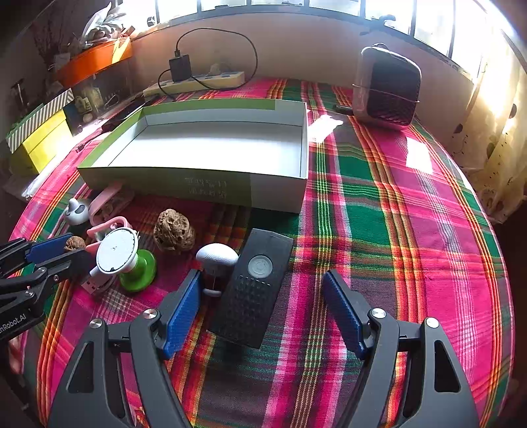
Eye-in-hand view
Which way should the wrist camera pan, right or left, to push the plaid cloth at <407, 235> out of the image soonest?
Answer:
left
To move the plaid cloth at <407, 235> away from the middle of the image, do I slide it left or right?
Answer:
right
